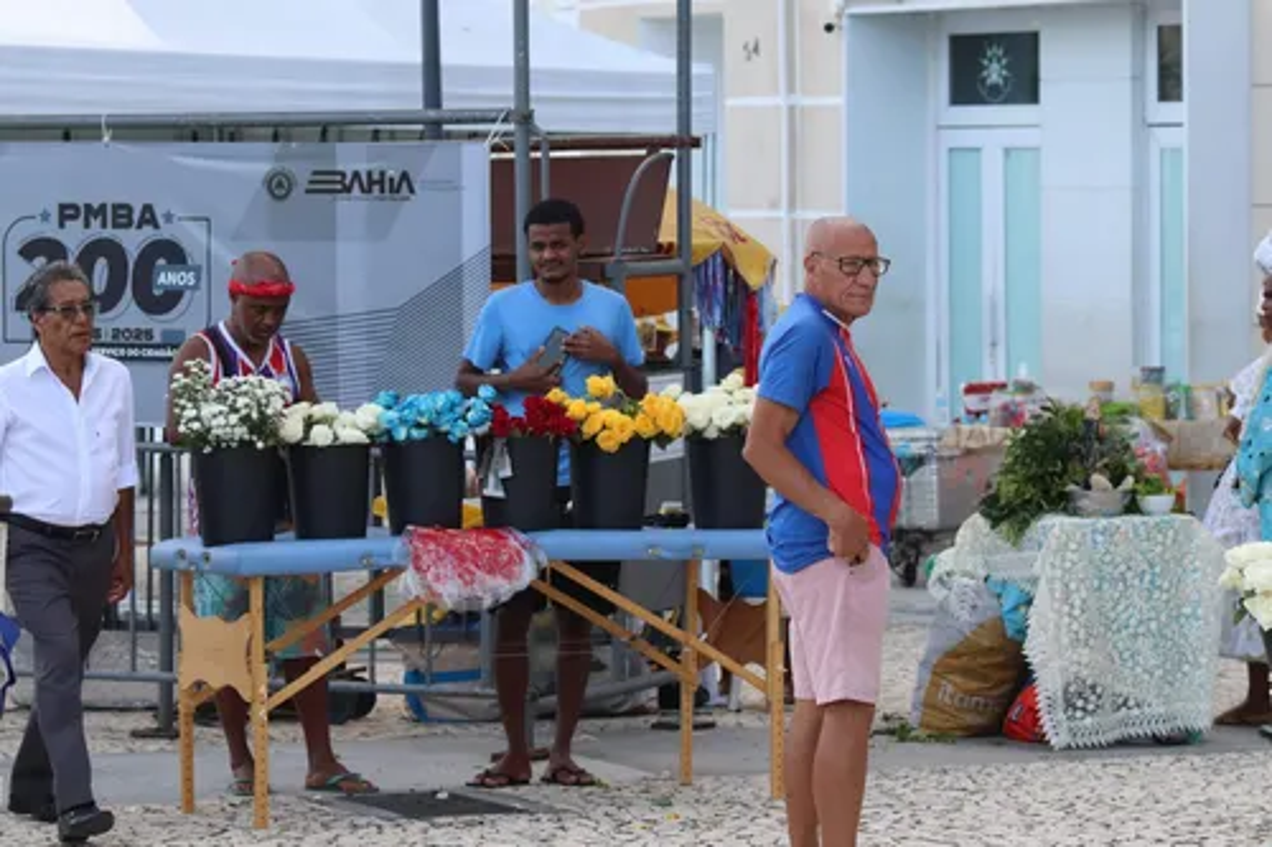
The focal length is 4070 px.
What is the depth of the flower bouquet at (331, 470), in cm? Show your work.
Edge pixels: (330, 402), (330, 538)
True size ≈ 39.7 cm
Apparent size = 538 − 402 = 136 px
Distance from the camera = focal length × true size ÷ apparent size = 4070 × 39.7 ÷ 136 = 1188.1 cm
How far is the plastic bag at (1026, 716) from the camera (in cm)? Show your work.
Edge pixels: (1030, 681), (1030, 743)
True size ≈ 20.7 cm
Apparent size = 743 − 681 = 62 px
Distance from the camera = focal length × true size ÷ apparent size = 4070 × 20.7 ÷ 62 = 1358.9 cm
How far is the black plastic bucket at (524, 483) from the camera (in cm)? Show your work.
Edge pixels: (523, 435), (523, 532)
True size ≈ 28.4 cm
Apparent size = 532 − 435 = 97 px
Distance from the camera = focal length × true size ÷ apparent size = 4070 × 28.4 ÷ 97 = 1191.6 cm
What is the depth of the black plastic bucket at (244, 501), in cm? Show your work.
Edge pixels: (238, 446), (238, 543)
True size ≈ 27.9 cm
Apparent size = 543 − 446 = 97 px
Distance from the camera = focal length × true size ÷ apparent size = 4070 × 27.9 ÷ 97 = 1170.6 cm
